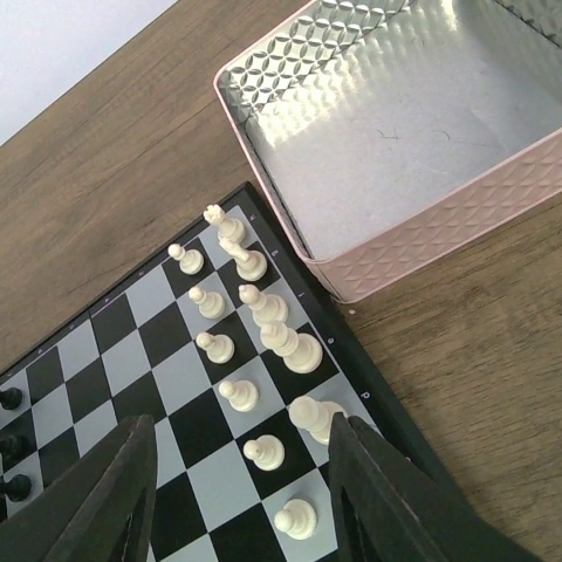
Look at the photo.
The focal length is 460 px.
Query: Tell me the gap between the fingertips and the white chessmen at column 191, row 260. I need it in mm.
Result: ~195 mm
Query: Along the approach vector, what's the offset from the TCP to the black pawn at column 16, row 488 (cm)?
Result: ~12.2 cm
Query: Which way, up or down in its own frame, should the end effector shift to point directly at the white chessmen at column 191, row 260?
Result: down
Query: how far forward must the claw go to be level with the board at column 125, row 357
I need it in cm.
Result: ~16.6 cm
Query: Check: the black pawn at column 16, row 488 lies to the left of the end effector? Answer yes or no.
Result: yes
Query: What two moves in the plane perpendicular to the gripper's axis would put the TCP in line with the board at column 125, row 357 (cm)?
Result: 7.2 cm left, then 9.3 cm down
